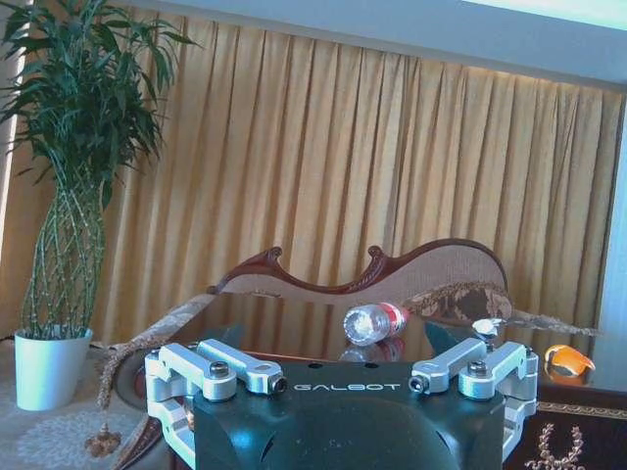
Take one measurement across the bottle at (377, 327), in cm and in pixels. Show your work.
Actual span ≈ 5.9 cm
Endpoints: (372, 304), (380, 340)
Span in pixels = √((380 - 372)² + (340 - 304)²) = 37 px
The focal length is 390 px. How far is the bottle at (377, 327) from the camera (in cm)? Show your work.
Depth = focal length · actual span / span in pixels = 390 · 5.9 / 37 = 62.2 cm
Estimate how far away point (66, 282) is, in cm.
200.6
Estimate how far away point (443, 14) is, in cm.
210.0
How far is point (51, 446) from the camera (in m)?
1.561
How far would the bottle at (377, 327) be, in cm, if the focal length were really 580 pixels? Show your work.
Depth = focal length · actual span / span in pixels = 580 · 5.9 / 37 = 92.5 cm
